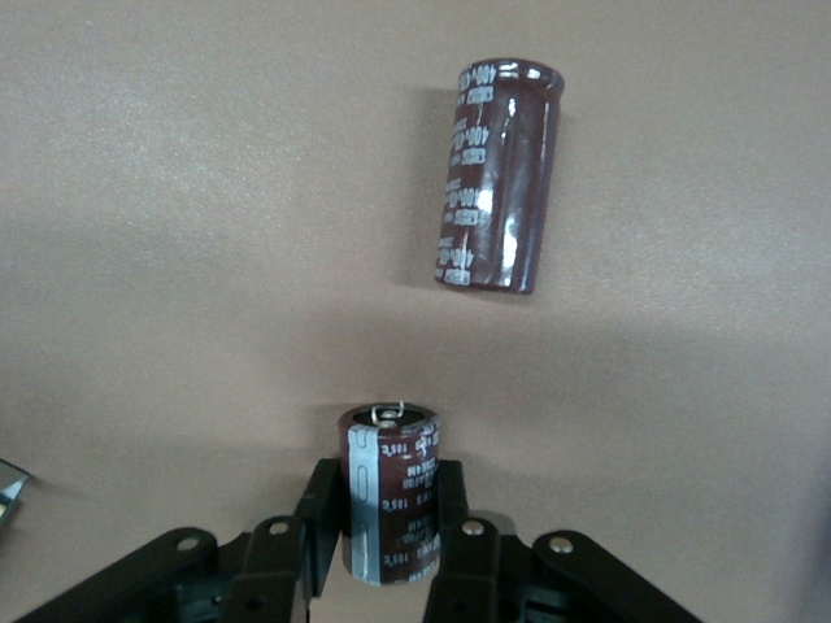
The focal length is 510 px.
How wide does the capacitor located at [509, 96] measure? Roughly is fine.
3 cm

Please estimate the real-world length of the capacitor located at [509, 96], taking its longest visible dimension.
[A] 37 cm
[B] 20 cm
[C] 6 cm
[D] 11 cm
[C] 6 cm

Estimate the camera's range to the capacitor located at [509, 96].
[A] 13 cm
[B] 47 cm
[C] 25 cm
[A] 13 cm

